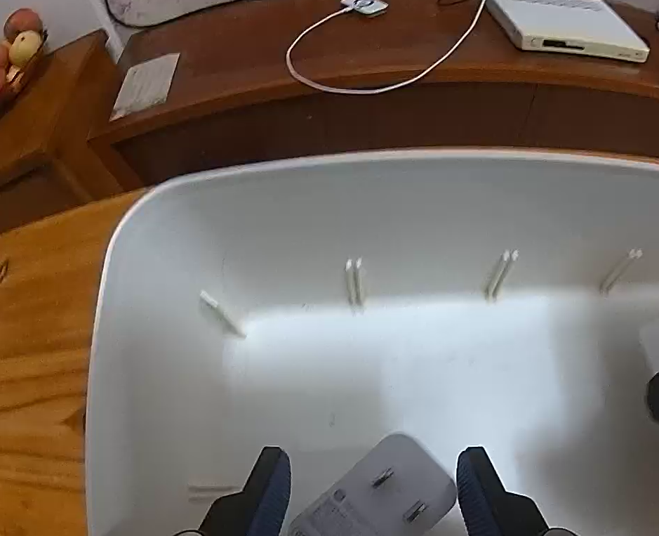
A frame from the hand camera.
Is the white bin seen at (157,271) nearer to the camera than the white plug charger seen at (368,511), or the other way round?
The white plug charger.
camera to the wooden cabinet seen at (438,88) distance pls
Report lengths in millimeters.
715mm.
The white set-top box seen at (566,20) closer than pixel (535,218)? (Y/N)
N.
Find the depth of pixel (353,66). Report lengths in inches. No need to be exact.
27in.
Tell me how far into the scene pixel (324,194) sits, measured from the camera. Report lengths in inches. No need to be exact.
5in.
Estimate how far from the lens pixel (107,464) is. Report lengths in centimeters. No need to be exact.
9cm.
